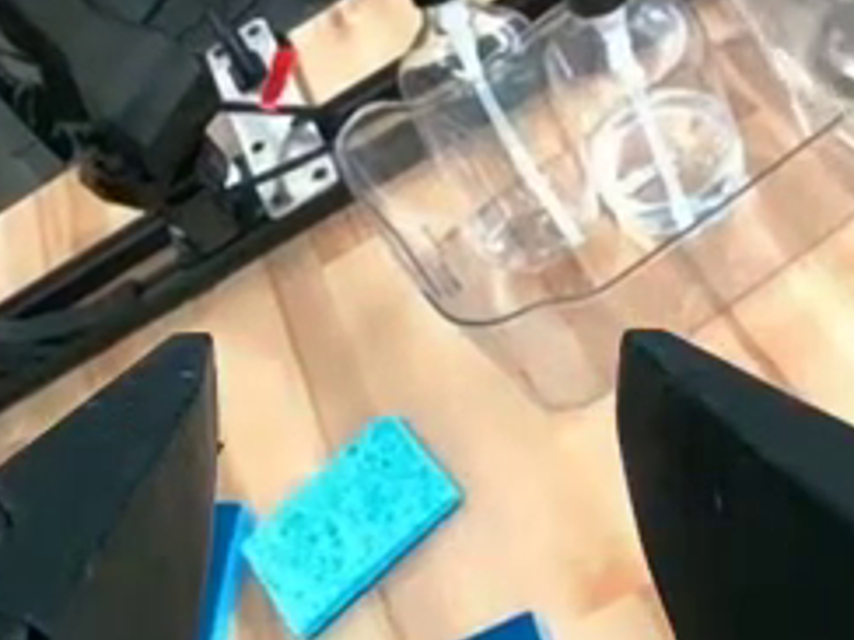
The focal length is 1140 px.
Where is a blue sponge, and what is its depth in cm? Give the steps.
Pixel: (376, 501)
Opposite edges: (269, 596), (425, 455)
Span in pixels = √((425 - 269)² + (596 - 455)²) = 210 px
Actual span ≈ 10.3 cm
Distance = focal length · actual span / span in pixels = 1140 · 10.3 / 210 = 55.9 cm
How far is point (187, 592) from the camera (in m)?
0.089
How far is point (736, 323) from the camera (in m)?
0.548
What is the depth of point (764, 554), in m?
0.079
